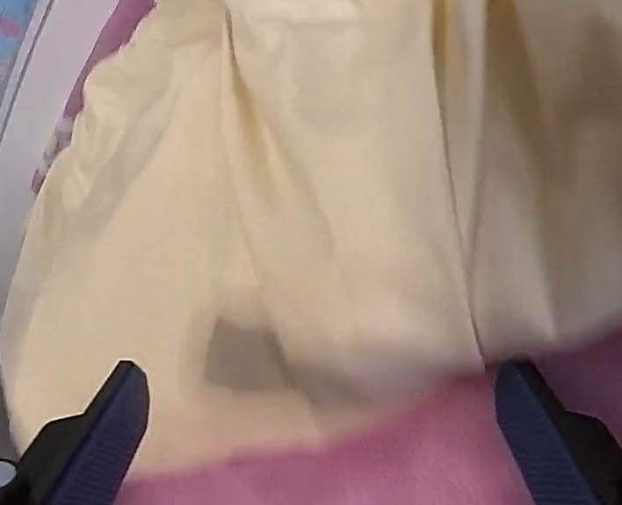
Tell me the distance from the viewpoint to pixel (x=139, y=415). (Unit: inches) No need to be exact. 4 inches.
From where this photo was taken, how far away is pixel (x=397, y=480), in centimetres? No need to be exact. 14 centimetres.
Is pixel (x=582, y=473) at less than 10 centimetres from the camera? Yes.
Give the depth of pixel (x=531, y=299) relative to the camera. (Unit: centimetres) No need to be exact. 10 centimetres.
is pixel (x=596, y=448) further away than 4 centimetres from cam Yes.
